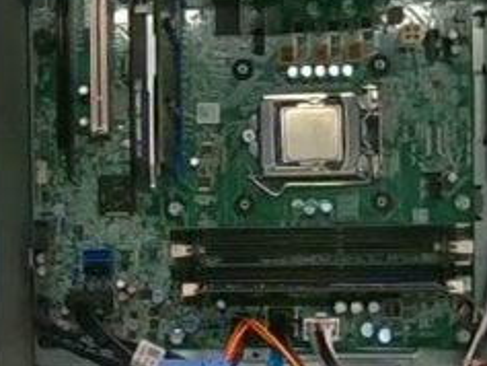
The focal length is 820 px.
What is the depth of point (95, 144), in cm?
46.4
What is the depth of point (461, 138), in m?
0.445
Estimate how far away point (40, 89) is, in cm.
46.7
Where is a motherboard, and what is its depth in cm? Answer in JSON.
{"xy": [253, 112], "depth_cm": 45.7}
